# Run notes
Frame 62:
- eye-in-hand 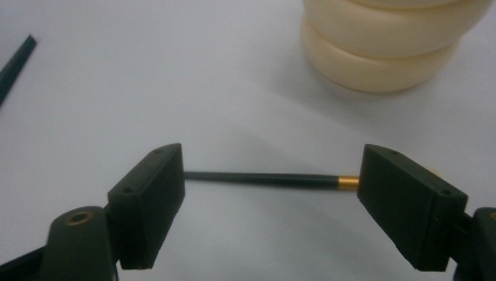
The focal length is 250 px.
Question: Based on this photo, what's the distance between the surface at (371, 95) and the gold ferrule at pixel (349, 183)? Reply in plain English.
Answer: Somewhere around 6.9 cm.

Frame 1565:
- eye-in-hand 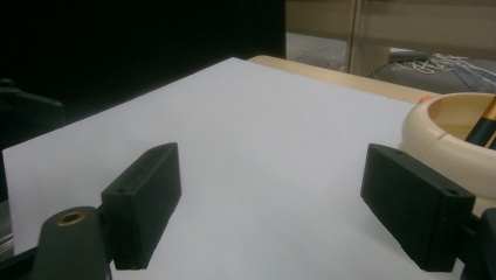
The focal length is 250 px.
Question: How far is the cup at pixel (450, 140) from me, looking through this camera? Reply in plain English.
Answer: I'd say 16.4 cm.

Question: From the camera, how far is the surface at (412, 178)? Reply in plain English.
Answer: About 7.4 cm.

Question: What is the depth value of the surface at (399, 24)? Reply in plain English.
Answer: Estimated at 136.0 cm.

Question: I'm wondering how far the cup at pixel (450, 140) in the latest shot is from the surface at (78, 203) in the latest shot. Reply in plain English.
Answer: Straight line: 36.6 cm.

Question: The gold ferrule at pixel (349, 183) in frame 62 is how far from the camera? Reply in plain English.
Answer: Its depth is about 15.4 cm.

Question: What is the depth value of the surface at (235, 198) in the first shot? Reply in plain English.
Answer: Maybe 16.2 cm.

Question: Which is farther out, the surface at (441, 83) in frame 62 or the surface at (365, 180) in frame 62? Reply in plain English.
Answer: The surface at (441, 83) in frame 62, by depth.

